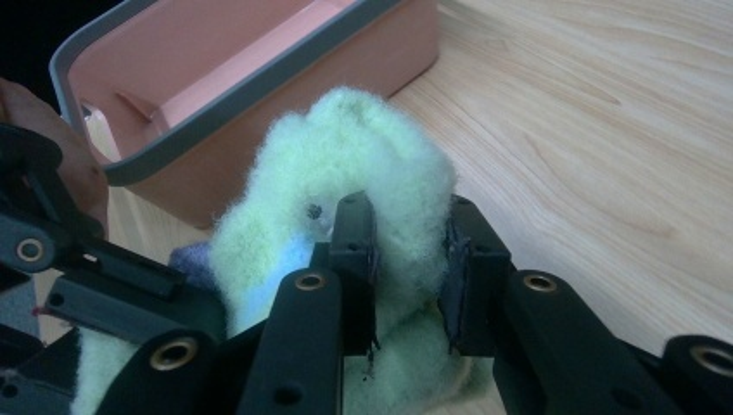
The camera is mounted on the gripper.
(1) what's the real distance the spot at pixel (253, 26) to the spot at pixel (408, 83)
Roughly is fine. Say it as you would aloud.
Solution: seven inches
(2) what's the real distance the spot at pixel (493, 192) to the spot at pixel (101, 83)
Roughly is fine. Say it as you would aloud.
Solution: thirteen inches
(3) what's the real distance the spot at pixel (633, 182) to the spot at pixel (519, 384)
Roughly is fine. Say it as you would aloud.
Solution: eight inches
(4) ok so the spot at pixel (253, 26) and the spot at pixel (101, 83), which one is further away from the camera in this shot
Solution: the spot at pixel (253, 26)
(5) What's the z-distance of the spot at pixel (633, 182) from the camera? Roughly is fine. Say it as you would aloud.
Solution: eight inches
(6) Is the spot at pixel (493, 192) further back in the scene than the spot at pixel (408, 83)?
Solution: no
